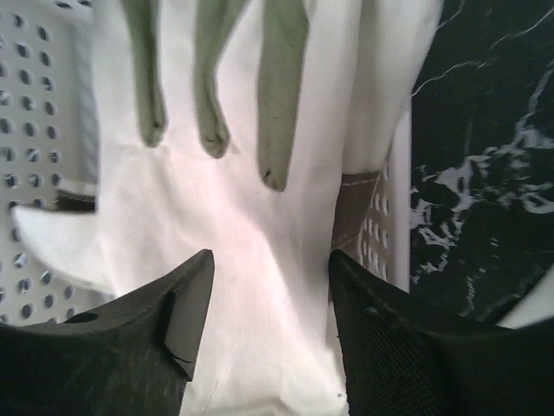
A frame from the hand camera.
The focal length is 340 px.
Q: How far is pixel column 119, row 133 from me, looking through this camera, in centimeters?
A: 16.7
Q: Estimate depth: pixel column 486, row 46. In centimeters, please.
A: 19.9
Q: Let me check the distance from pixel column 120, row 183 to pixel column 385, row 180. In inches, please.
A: 5.0
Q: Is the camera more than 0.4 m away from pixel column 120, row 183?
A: no
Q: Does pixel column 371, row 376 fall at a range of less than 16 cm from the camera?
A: yes
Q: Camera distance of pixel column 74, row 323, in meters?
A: 0.069
